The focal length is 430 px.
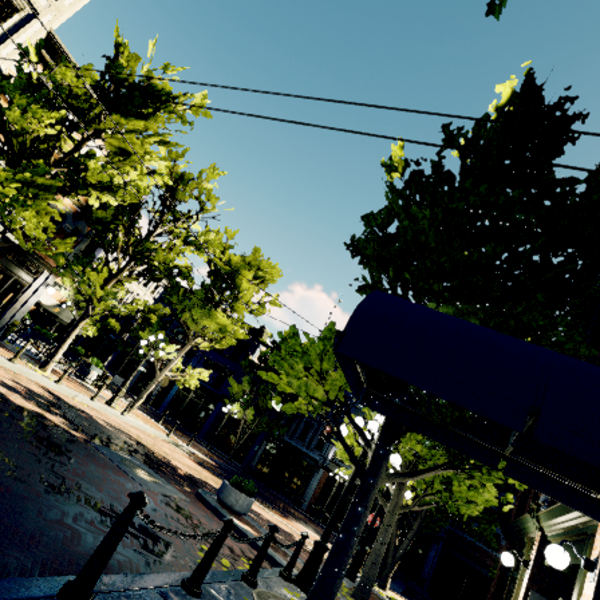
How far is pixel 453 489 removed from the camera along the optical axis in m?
10.5

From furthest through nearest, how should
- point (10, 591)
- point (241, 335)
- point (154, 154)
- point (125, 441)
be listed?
point (241, 335), point (154, 154), point (125, 441), point (10, 591)

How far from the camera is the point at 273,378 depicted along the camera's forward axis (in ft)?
26.0

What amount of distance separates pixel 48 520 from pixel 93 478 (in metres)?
2.77

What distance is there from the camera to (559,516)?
9.24m

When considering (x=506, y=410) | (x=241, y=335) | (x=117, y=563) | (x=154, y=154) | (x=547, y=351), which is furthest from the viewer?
(x=241, y=335)

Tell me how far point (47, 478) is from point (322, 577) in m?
4.20

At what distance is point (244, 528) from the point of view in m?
11.0

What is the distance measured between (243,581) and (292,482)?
29643 millimetres

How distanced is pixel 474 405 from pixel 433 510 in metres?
13.3

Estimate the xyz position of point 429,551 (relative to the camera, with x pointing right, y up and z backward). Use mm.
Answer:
(8587, -16661, -30095)

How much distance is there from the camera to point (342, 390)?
6895mm

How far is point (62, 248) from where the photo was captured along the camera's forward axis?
41.0 ft

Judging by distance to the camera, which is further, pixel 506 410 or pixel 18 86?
pixel 18 86

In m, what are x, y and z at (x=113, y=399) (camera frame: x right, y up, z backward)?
(-8.08, -4.24, -18.62)

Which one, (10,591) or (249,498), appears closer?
(10,591)

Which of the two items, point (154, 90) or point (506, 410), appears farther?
point (154, 90)

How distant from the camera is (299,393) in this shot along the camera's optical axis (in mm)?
6843

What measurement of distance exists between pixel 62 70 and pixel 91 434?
9423 mm

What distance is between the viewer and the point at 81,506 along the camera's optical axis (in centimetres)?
598

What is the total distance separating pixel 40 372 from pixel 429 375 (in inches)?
593

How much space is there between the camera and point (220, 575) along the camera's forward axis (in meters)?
6.32

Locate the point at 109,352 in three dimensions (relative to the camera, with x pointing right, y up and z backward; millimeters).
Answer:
(-21713, -5846, -48616)
